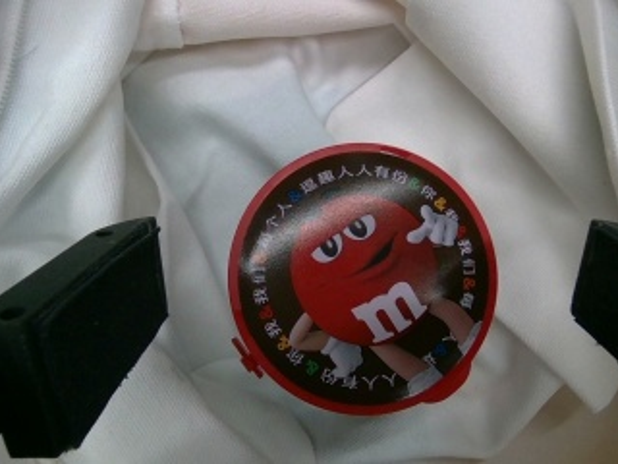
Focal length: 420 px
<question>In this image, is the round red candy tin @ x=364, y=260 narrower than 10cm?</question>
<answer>yes</answer>
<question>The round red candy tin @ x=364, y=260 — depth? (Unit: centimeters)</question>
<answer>9.6cm</answer>
